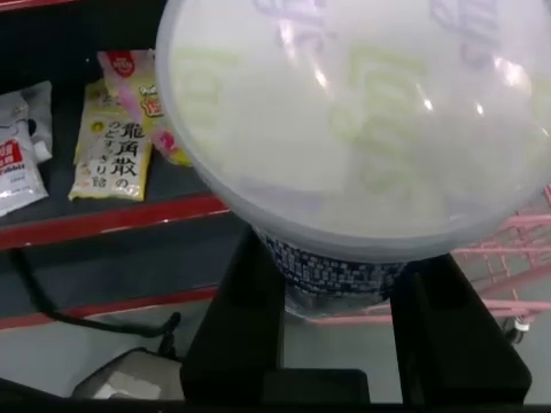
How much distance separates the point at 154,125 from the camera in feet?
2.000

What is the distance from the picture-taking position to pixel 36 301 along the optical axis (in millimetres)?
1064

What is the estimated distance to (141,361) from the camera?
2.882 feet

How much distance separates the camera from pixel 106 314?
108.5cm

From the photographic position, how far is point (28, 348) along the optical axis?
1.085m

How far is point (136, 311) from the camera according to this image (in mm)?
1086

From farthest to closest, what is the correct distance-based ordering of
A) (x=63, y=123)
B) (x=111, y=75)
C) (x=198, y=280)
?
1. (x=198, y=280)
2. (x=63, y=123)
3. (x=111, y=75)

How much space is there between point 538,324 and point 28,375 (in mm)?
1389

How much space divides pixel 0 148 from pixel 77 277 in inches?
19.36

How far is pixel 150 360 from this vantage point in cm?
88.3

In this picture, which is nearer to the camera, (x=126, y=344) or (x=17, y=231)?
(x=17, y=231)

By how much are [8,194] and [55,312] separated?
49.8 centimetres

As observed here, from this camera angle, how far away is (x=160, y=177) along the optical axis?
681mm

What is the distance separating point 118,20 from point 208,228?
56.2 cm

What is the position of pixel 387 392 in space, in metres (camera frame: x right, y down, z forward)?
(0.297, 0.496, 0.970)

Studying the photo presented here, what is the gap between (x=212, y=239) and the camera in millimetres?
1056

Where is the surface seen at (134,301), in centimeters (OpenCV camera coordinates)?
(-38.1, 25.9, 104.5)

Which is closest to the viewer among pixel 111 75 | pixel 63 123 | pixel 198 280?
pixel 111 75

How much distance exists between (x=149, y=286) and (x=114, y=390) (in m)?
0.278

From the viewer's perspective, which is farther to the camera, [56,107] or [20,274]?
[20,274]

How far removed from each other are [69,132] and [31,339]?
0.682 metres

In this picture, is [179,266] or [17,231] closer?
[17,231]

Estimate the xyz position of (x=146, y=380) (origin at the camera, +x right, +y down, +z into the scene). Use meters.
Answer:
(-0.286, 0.389, 0.853)
